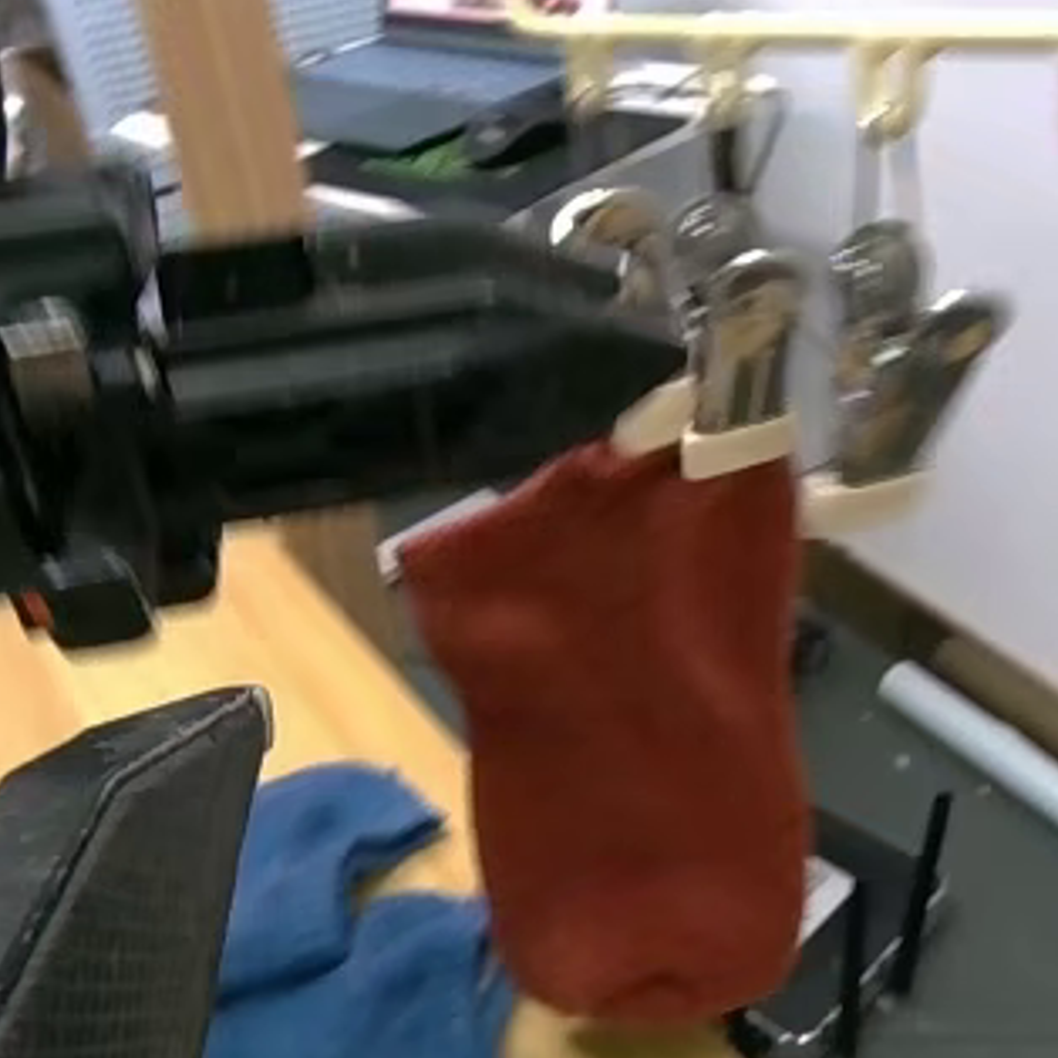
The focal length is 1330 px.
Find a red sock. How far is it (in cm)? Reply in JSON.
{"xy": [608, 611], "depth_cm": 27.8}
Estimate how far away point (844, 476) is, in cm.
22.4
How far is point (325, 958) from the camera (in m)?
0.37
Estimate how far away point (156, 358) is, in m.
0.16
